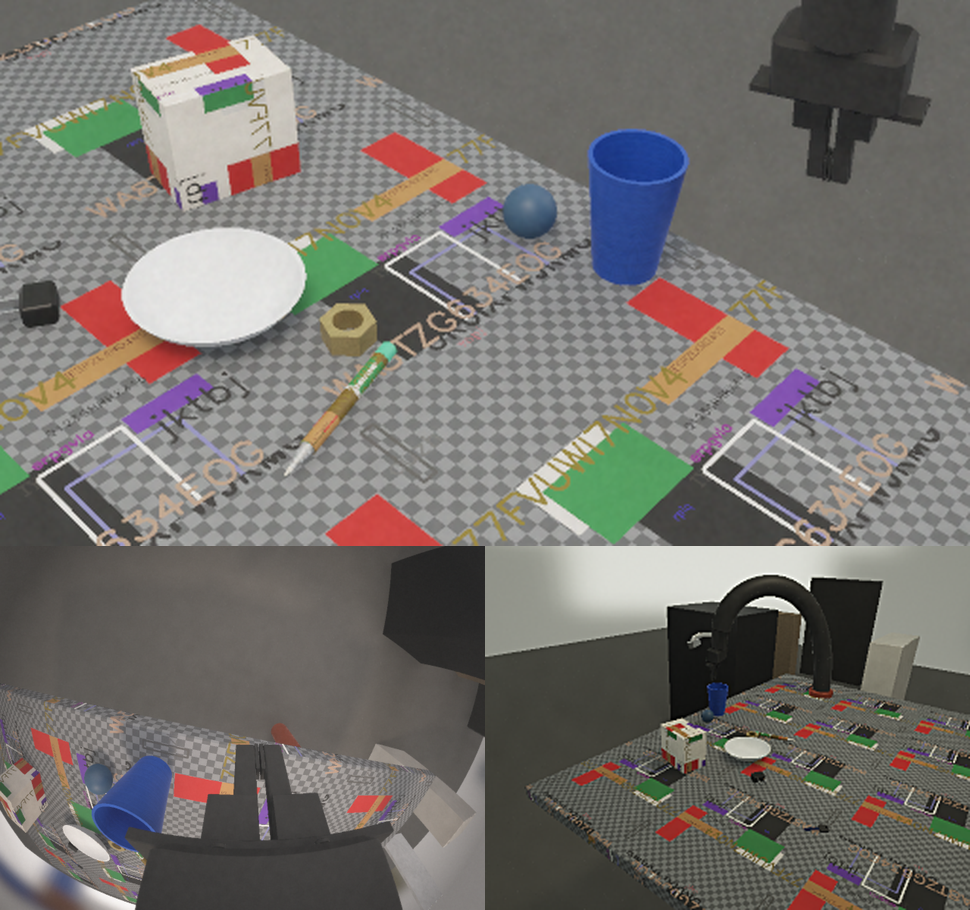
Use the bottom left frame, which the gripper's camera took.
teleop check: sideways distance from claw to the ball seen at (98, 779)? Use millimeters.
Left: 178 mm.
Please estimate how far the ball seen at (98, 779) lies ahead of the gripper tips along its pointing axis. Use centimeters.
1.8 cm.
